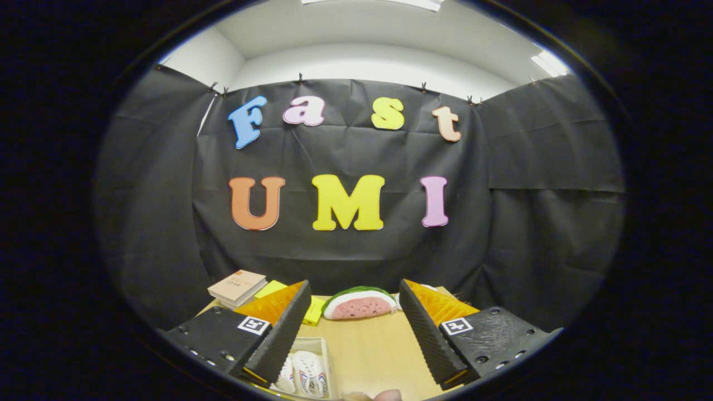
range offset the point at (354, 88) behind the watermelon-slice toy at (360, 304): 32cm.
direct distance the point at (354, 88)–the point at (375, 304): 129cm.
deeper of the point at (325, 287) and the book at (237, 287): The point at (325, 287).
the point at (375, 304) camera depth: 58cm.
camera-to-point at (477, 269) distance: 96cm.
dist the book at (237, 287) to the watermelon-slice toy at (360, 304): 52cm.
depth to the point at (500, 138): 82cm.
